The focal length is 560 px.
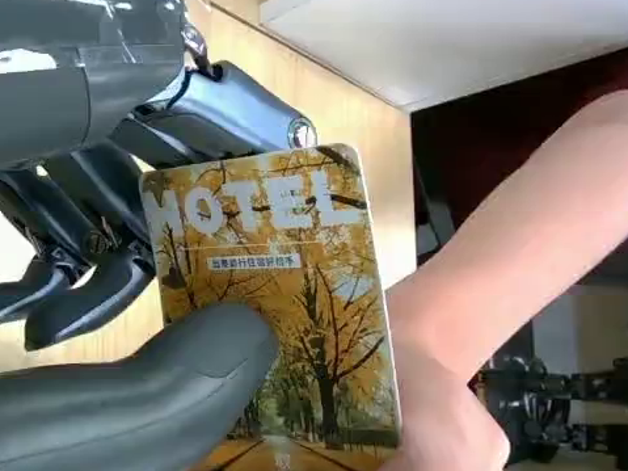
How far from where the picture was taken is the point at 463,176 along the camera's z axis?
1.924 feet

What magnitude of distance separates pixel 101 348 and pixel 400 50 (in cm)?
28.4

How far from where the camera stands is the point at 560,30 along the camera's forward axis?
1.285ft

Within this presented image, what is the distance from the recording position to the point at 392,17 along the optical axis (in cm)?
36.4

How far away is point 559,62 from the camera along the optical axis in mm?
432

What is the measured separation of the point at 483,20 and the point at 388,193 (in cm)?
14.3

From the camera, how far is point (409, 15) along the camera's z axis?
1.193ft

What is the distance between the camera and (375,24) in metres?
0.37

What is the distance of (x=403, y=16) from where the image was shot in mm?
363

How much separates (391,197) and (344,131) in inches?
2.84

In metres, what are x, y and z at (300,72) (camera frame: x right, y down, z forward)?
(-0.010, -0.112, 0.391)

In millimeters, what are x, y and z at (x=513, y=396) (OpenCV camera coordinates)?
(613, 501, 1771)

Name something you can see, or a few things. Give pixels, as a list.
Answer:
- hotel card [319,319]

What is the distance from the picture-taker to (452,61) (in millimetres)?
419
